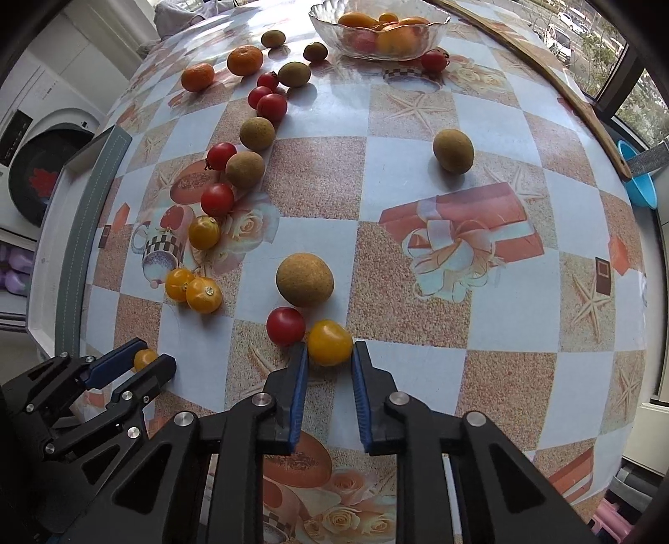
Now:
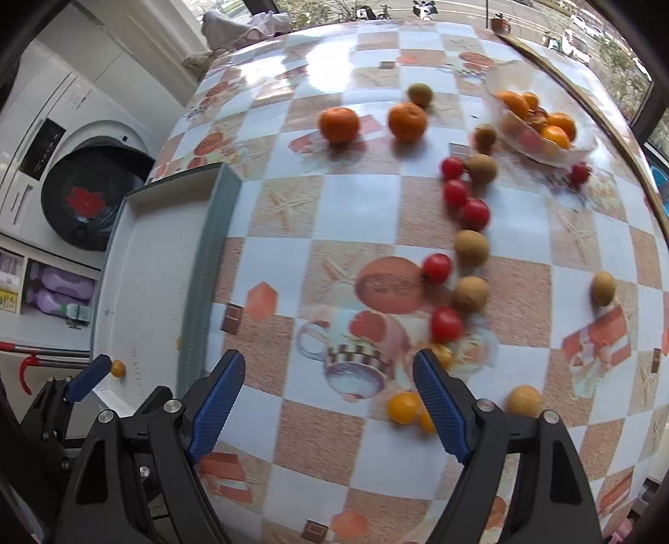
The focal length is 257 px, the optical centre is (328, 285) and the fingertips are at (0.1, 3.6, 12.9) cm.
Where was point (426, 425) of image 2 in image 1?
[191, 301]
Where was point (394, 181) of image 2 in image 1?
[223, 107]
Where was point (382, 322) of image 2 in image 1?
[181, 212]
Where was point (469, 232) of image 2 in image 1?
[250, 118]
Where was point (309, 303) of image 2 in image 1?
[144, 209]
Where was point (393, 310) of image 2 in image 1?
[190, 200]
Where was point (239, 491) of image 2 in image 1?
[99, 396]
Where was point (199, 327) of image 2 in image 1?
[84, 247]
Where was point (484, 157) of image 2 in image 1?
[294, 63]
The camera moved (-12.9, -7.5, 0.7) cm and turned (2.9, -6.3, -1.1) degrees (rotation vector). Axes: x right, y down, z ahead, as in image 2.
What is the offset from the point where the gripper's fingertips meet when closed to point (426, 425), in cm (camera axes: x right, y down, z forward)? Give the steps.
In image 1: (191, 301)
Lens distortion: too large to triangulate
Depth by eye ≈ 13.8 cm
Right of the camera ≈ 6.2 cm
Down from the camera ≈ 8.9 cm
From the fingertips = (right, down, depth) − fingertips = (6.2, 8.9, 13.8) − (0.1, 3.6, 12.9) = (6.1, 5.3, 0.9) cm
Would closing now pinch that exact spot? no
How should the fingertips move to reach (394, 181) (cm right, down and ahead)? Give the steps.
In image 1: (223, 107)
Lens distortion: too large to triangulate
Depth by eye ≈ 19.5 cm
Right of the camera ≈ 5.4 cm
Down from the camera ≈ -8.6 cm
From the fingertips = (right, down, depth) − fingertips = (5.4, -8.6, 19.5) − (0.1, 3.6, 12.9) = (5.3, -12.2, 6.6) cm
Would closing now pinch that exact spot? no
